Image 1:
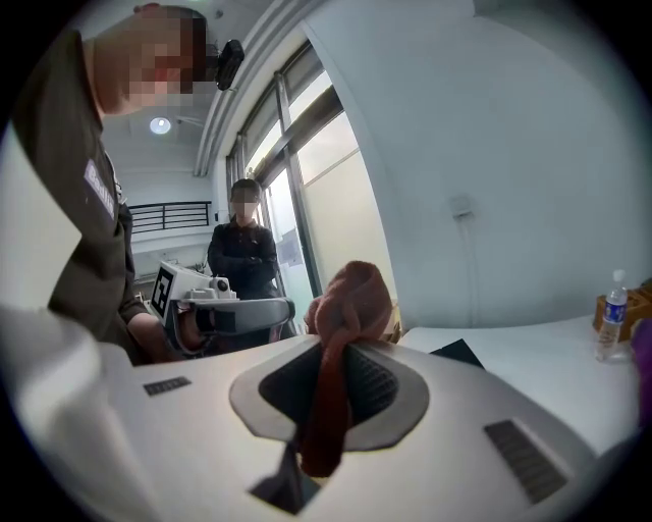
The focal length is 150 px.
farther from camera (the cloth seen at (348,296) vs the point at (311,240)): The point at (311,240)
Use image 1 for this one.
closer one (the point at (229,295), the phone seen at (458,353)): The point at (229,295)
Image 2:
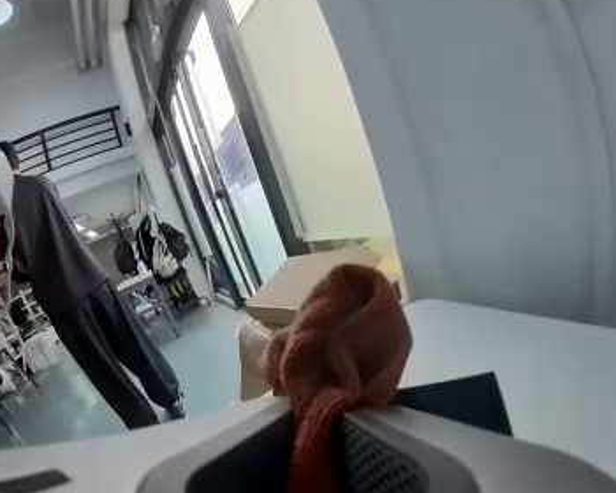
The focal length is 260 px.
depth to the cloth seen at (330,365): 3.9 in
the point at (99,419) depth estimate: 67.9 in
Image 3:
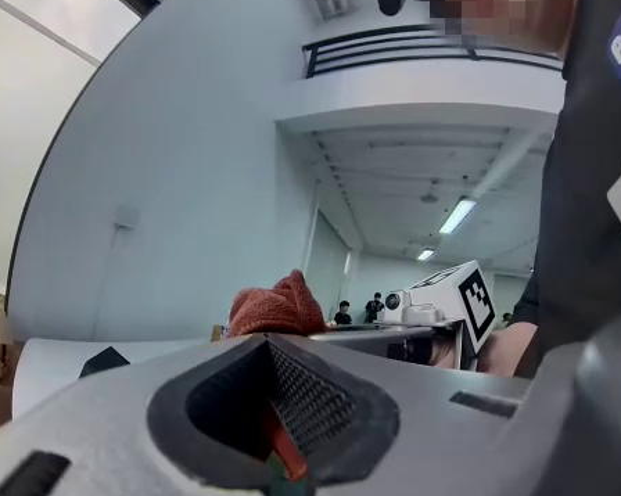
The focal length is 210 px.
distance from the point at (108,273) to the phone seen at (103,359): 16.7 in
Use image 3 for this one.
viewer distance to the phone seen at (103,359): 12.5 in
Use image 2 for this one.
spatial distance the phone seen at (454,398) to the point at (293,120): 49.7 in
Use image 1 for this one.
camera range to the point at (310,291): 65.6 in
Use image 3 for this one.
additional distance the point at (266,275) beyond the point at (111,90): 48.5 in
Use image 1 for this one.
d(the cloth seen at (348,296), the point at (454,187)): 28.8 in
